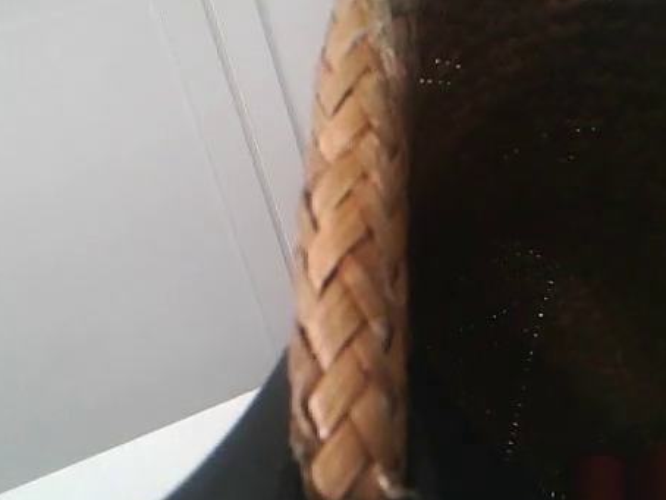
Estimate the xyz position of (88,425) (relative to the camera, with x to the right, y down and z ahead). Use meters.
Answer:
(-0.350, 0.251, 1.068)

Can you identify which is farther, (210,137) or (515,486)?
(210,137)

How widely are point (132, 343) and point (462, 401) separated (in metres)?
0.895

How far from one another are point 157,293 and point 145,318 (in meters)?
0.041

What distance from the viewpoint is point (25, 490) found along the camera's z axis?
1.975 feet

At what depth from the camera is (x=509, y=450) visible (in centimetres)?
19.5

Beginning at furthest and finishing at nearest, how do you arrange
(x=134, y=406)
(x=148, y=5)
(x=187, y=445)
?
(x=134, y=406) > (x=148, y=5) > (x=187, y=445)

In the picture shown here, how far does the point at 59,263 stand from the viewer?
0.938 m

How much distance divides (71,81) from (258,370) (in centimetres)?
51.9

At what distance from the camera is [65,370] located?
1.011 meters

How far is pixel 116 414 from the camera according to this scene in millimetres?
1074

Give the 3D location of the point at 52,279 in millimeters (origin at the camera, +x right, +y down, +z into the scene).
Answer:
(-361, 37, 944)

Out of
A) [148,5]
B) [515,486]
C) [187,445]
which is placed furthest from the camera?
[148,5]

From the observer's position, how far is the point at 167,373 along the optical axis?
107.3 centimetres

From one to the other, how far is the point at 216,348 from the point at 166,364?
74 mm

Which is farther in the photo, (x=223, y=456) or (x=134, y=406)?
(x=134, y=406)

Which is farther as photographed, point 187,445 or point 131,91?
point 131,91

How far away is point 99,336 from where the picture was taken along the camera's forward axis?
3.295 ft

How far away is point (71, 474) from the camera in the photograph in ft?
1.993

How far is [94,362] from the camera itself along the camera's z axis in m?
1.021

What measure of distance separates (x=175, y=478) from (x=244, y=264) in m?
0.493

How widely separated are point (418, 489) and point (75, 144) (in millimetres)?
875

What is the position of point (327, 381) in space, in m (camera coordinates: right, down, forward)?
(-0.001, 0.014, 0.076)
